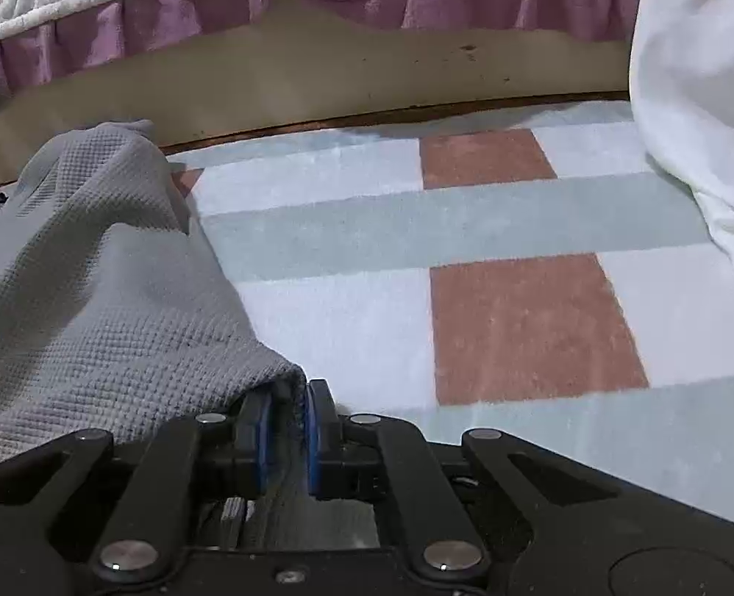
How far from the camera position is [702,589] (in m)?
0.050

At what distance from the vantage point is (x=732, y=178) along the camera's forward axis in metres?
0.211

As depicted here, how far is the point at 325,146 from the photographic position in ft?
1.033

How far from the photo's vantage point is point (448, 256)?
219 mm

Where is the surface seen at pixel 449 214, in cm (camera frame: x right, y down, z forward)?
(3.7, -3.7, 24.2)

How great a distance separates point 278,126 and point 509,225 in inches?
7.52

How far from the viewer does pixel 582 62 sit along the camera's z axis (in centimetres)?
31.5

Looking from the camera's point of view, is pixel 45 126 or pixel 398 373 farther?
pixel 45 126

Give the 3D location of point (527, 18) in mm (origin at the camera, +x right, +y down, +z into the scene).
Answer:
(100, -163, 287)

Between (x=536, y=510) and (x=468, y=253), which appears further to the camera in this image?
(x=468, y=253)

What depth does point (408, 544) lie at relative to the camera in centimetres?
6.3

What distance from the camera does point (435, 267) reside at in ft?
0.702

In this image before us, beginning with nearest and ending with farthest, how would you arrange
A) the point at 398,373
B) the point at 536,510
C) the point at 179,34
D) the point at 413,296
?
1. the point at 536,510
2. the point at 398,373
3. the point at 413,296
4. the point at 179,34

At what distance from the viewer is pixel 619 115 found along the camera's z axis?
1.001 ft

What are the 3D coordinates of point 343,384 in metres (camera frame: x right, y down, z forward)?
(-0.007, 0.027, 0.173)

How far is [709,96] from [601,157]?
0.073m

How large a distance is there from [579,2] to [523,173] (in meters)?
0.133

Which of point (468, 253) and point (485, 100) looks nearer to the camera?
point (468, 253)

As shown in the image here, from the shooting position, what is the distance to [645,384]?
15.5 cm

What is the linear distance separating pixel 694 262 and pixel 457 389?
0.116m

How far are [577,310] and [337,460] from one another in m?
0.125

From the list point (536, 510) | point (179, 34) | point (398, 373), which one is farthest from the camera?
point (179, 34)

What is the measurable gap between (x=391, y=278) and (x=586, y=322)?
75mm
